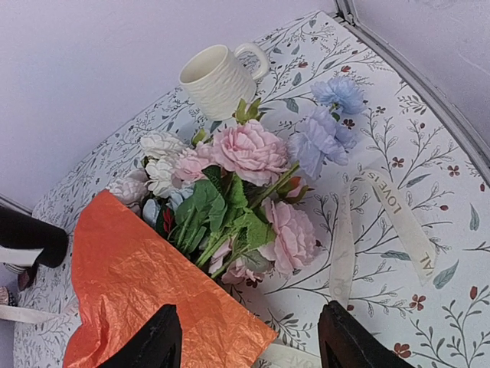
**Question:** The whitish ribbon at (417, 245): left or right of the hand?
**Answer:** right

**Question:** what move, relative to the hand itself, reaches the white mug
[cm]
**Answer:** 4.2 to the left, 7.2 up, 30.3 forward

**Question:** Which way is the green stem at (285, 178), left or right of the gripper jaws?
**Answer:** right

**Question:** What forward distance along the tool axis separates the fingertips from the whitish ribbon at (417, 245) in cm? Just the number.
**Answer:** 8.8

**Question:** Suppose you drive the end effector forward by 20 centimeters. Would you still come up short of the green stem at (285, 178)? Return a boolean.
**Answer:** false

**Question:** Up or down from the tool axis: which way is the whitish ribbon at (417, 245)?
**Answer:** down

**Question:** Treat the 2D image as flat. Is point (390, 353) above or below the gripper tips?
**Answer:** below

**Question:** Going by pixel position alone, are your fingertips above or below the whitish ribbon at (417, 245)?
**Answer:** below

